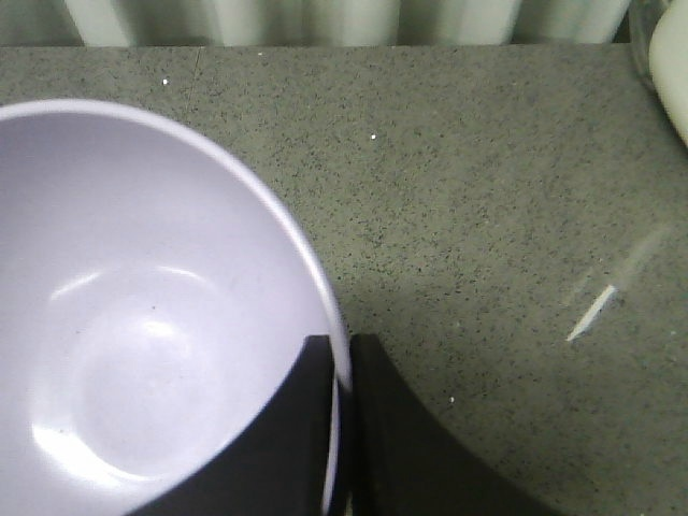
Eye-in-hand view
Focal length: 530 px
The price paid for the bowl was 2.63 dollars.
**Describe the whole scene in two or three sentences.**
A pale, glossy bowl fills much of the left side of the view, resting on a dark grey-green speckled surface. Black gripper jaws reach in from the bottom edge at the bowl's rim. Pale tile-like shapes line the top edge, and part of a pale curved object shows at the upper right.

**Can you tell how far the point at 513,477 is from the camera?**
12.8in

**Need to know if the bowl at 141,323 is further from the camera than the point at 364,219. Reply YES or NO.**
NO

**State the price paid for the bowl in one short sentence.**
The bowl cost 2.63 dollars.

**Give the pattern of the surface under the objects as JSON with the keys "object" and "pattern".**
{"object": "countertop", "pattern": "speckled"}

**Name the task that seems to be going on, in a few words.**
Gripping a bowl by its rim

